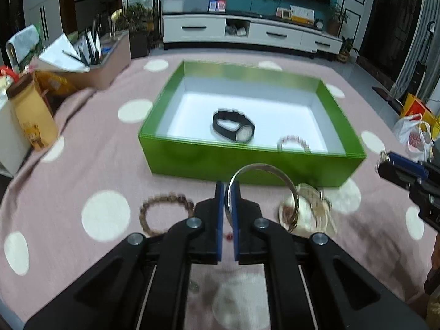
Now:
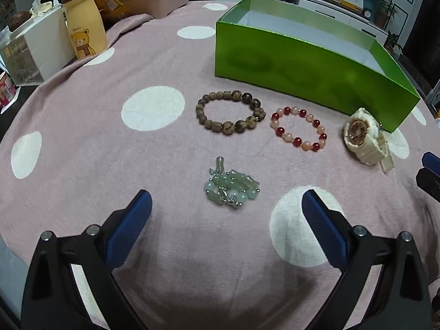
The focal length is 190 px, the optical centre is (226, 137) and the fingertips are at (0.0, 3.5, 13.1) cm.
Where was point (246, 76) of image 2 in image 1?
[179, 173]
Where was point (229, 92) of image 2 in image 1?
[165, 196]
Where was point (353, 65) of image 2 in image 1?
[284, 153]
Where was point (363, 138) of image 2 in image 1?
[296, 222]
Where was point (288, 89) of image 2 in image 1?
[222, 177]
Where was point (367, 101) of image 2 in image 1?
[307, 171]
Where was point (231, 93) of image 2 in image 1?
[167, 197]
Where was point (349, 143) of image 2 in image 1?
[284, 224]
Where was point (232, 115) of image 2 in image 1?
[170, 219]
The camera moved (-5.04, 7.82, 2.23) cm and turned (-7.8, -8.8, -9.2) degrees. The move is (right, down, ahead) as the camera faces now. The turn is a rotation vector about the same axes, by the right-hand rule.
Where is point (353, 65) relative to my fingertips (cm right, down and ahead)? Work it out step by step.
Same point in image 1: (284, 153)
Lens distortion: too large to triangulate
Depth: about 15.9 cm
Right of the camera: about 13.6 cm
Down from the camera: about -7.7 cm
From the fingertips = (right, down, depth) - fingertips = (13.6, -7.7, 15.9) - (0.0, 3.5, 13.1) = (13.6, -11.2, 2.8) cm
Between the fingers? no
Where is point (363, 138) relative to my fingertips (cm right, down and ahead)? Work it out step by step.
Same point in image 1: (296, 222)
Lens distortion: too large to triangulate
Depth: about 15.6 cm
Right of the camera: about 14.0 cm
Down from the camera: about 0.1 cm
From the fingertips = (right, down, depth) - fingertips = (14.0, 0.1, 15.6) - (0.0, 3.5, 13.1) = (14.0, -3.4, 2.5) cm
Between the fingers? no
